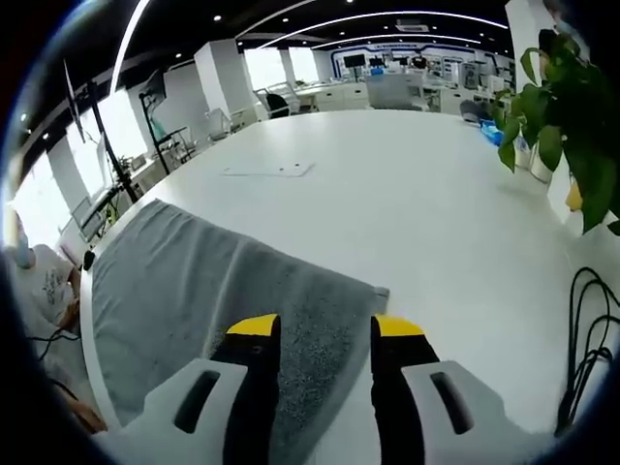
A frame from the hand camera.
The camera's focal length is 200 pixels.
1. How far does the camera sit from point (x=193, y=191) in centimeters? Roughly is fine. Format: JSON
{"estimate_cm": 45}
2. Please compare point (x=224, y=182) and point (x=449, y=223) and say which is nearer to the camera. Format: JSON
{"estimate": "point (x=449, y=223)"}
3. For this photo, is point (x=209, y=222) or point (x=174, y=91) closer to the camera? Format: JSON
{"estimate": "point (x=209, y=222)"}
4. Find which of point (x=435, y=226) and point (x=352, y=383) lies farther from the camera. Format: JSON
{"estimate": "point (x=435, y=226)"}
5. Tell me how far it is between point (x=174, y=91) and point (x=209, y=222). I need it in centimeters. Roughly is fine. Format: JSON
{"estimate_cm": 519}
